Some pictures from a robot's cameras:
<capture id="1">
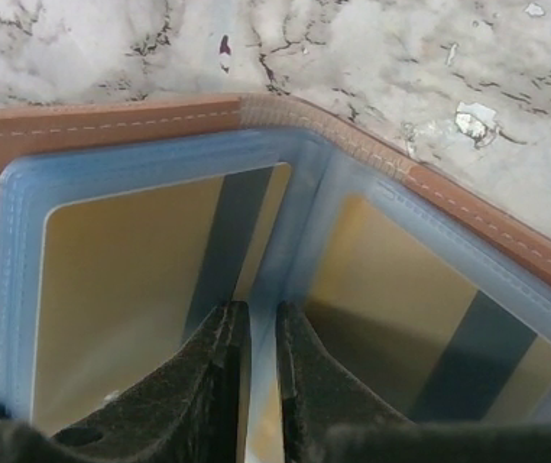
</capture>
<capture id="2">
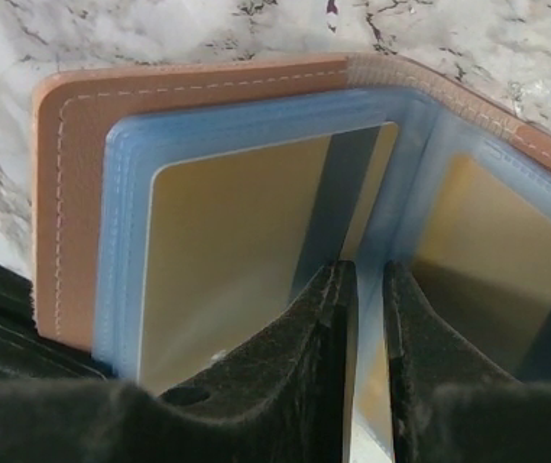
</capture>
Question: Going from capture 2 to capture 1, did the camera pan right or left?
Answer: right

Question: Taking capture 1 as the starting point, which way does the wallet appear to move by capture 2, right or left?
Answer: right

